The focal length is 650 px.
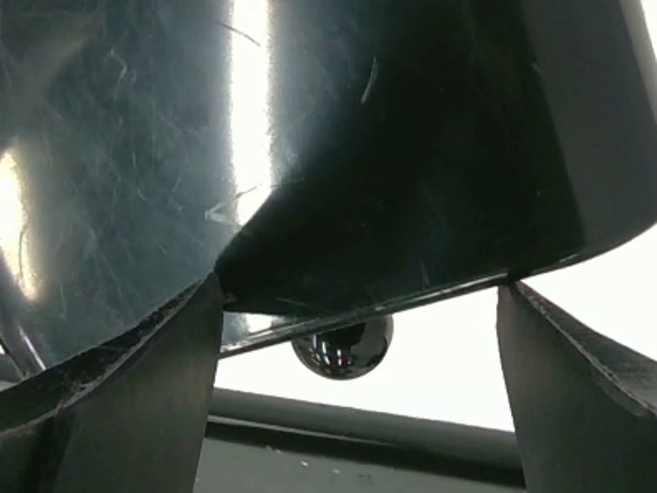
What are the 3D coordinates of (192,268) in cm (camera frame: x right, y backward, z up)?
(-3.1, -15.4, -0.5)

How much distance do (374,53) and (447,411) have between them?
28.9cm

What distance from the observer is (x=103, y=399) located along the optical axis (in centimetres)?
8.6

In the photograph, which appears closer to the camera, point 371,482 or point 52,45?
point 52,45

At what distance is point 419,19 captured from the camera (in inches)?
4.83

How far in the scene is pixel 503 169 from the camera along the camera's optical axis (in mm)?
134

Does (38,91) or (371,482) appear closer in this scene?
(38,91)

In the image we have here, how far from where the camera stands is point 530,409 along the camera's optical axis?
119 millimetres

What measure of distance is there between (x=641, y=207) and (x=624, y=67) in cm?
2.9

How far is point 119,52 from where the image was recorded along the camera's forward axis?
5.70 inches

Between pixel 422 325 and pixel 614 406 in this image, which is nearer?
pixel 614 406

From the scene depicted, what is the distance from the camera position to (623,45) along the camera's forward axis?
126 millimetres

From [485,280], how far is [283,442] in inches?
12.03

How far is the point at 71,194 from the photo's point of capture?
15.9cm

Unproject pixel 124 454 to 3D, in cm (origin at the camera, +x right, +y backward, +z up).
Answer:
(-2.8, -9.3, -2.9)

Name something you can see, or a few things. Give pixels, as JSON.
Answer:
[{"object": "dark knob", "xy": [345, 346]}]

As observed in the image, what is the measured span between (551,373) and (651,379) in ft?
0.067

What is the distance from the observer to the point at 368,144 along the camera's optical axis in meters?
0.137
